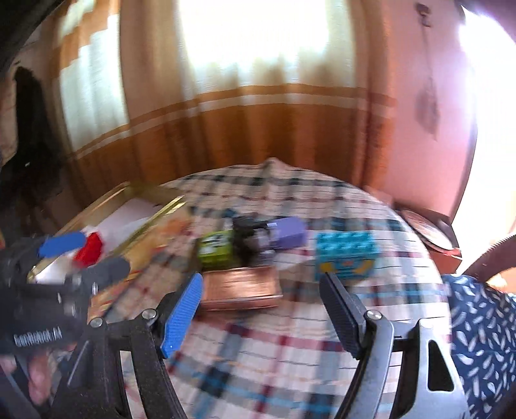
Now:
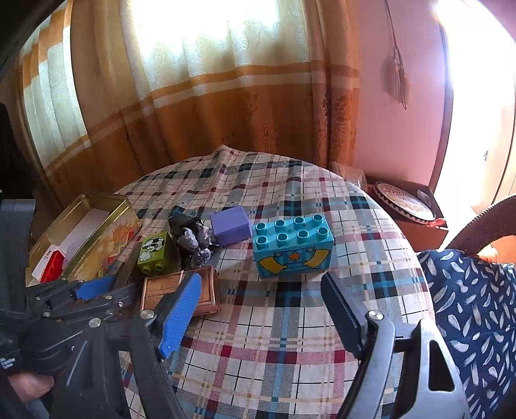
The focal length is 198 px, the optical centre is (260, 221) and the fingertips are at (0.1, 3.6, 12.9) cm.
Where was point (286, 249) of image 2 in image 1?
[342, 257]
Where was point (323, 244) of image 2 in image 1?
[371, 255]
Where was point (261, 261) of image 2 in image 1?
[320, 265]
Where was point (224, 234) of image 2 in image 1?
[281, 240]
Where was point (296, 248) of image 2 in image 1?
[350, 256]
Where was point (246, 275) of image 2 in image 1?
[302, 277]
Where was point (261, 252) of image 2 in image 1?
[322, 257]
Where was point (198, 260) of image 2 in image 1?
[258, 260]
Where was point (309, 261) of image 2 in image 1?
[357, 269]
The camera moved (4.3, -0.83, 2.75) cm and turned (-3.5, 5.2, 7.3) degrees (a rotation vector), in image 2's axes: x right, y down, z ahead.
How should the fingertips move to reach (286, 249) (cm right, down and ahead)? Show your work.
Same point in image 1: (342, 257)
Lens distortion: too large to triangulate
Estimated depth ~ 14.5 cm
Right of the camera = (x - centre x) * depth / focal length = (286 - 260) * 14.5 / 198 = 1.9 cm
Down from the camera = (y - centre y) * depth / focal length = (249 - 221) * 14.5 / 198 = 2.1 cm
From the fingertips = (right, down, depth) - fingertips = (1.9, 2.1, 14.5) - (0.1, 3.6, 12.9) = (1.8, -1.5, 1.6) cm
Between the fingers? no
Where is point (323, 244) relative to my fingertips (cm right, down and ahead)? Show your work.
Same point in image 1: (371, 255)
Lens distortion: too large to triangulate
Estimated depth ~ 14.4 cm
Right of the camera ~ 4.8 cm
Down from the camera ~ 1.7 cm
From the fingertips = (right, down, depth) - fingertips = (4.8, 1.7, 14.4) - (0.1, 3.6, 12.9) = (4.7, -1.9, 1.5) cm
Between the fingers? no
